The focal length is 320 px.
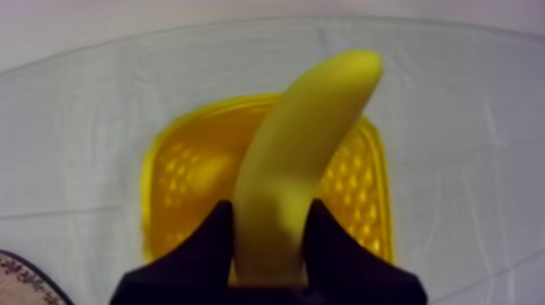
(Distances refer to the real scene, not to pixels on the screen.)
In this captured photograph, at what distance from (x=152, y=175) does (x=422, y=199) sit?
0.956 feet

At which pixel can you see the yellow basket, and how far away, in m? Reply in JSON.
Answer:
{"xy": [162, 186], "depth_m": 0.215}

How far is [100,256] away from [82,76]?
20.9cm

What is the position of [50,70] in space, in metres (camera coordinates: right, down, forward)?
(-0.291, -0.104, 0.309)

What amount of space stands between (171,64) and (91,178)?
0.511 ft

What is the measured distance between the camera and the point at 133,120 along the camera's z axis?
313mm

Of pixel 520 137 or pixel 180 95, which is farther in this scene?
pixel 520 137

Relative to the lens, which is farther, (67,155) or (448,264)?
(448,264)

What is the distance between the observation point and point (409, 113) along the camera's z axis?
0.358 meters

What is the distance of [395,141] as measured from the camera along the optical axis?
0.348 m

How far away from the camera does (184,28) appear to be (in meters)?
0.341

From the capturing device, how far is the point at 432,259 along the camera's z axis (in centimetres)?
32.8

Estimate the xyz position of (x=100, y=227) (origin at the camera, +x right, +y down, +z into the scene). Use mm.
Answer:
(-192, 78, 288)

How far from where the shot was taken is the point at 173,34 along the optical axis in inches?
13.29

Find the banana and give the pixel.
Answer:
[309, 138]

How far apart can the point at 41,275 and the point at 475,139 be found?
564 millimetres

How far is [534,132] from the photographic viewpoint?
0.390 m

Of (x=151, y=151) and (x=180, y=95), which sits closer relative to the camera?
(x=151, y=151)

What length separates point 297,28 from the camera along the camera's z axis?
359 millimetres
